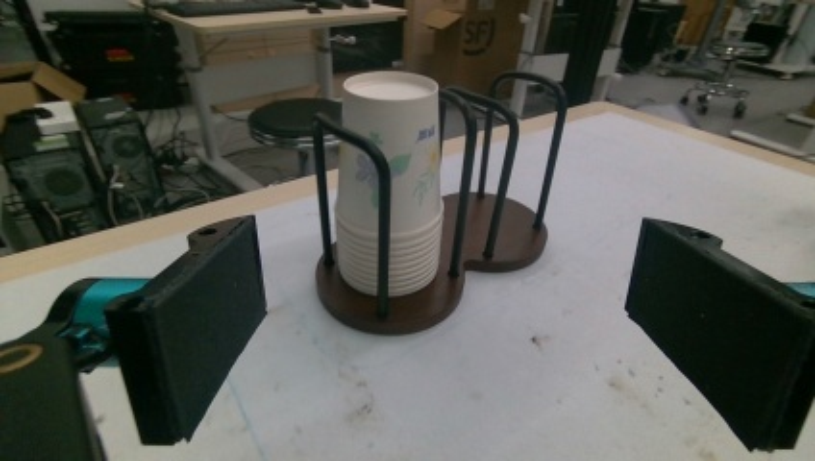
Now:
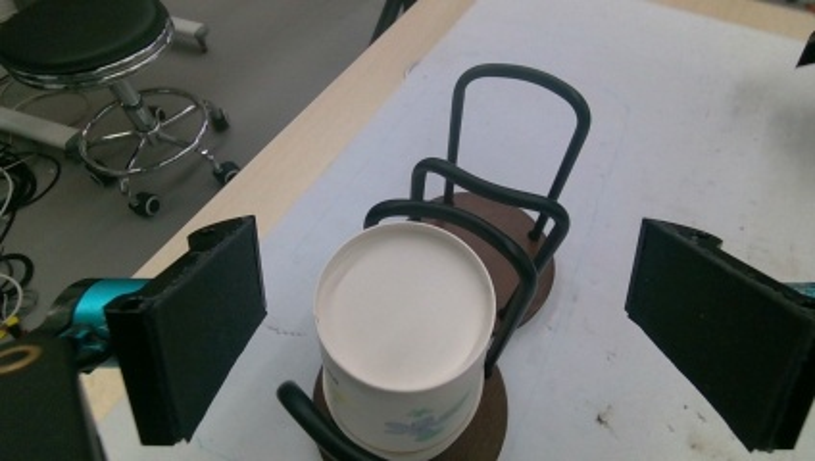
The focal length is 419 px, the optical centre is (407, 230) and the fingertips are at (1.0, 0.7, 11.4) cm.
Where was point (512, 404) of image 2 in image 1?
[465, 307]
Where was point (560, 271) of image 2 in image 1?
[549, 256]
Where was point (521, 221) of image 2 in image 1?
[525, 214]
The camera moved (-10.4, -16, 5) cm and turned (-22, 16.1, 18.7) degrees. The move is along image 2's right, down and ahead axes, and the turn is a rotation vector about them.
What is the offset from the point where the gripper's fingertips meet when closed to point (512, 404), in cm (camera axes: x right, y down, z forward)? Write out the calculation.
Same point in image 1: (465, 307)
Lens distortion: small
Corrected for the turn = (465, 307) rotated by (22, -16.1, -18.7) degrees = (342, 143)
Disparity in y = 143 − 404 = -261 px
Pixels from centre = 143 − 230 = -87 px
Depth = (focal length × move down − pixels from centre × move ahead) / disparity = (419 × (-16) − (-87) × 5) / (-261) = (-6704 − (-435)) / (-261) = -6269 / (-261) = 24.0 cm
Right of the camera = (x − centre x) × depth / focal length = (512 − 407) × 24.0 / 419 = 6.0 cm
Down from the camera = (y − centre y) × depth / focal length = (404 − 230) × 24.0 / 419 = 10.0 cm
Offset = (right, down, depth) − fingertips = (6.0, 10.0, 24.0) − (1.0, 0.7, 11.4) = (5.0, 9.3, 12.6) cm
Would the fingertips close on that exact spot? no
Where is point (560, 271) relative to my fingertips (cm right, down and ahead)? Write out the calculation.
Same point in image 1: (549, 256)
Lens distortion: small
Corrected for the turn = (549, 256) rotated by (22, -16.1, -18.7) degrees = (406, 66)
Disparity in y = 66 − 271 = -205 px
Pixels from centre = 66 − 230 = -164 px
Depth = (focal length × move down − pixels from centre × move ahead) / disparity = (419 × (-16) − (-164) × 5) / (-205) = (-6704 − (-820)) / (-205) = -5884 / (-205) = 28.7 cm
Right of the camera = (x − centre x) × depth / focal length = (560 − 407) × 28.7 / 419 = 10.5 cm
Down from the camera = (y − centre y) × depth / focal length = (271 − 230) × 28.7 / 419 = 2.8 cm
Offset = (right, down, depth) − fingertips = (10.5, 2.8, 28.7) − (1.0, 0.7, 11.4) = (9.5, 2.1, 17.3) cm
Would the fingertips close on that exact spot? no
